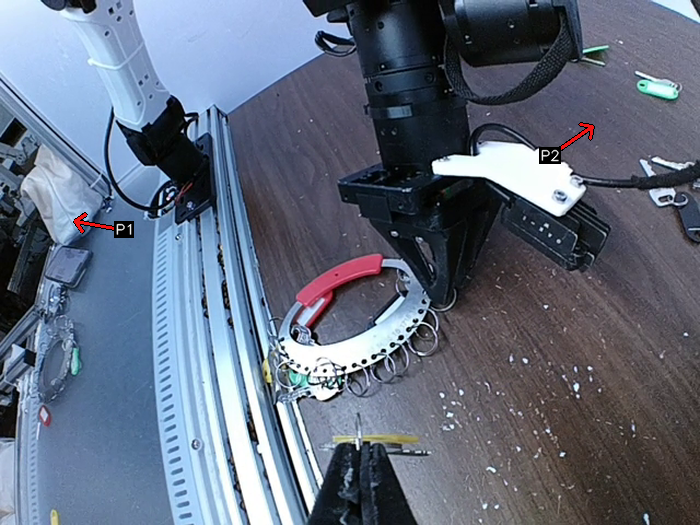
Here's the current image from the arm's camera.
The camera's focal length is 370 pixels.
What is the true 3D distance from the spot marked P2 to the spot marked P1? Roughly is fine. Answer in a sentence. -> The estimated distance from the spot marked P1 to the spot marked P2 is 33 inches.
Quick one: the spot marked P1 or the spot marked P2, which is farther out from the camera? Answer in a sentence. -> Comparing how far the spot marked P2 and the spot marked P1 are from the camera, the farther is the spot marked P1.
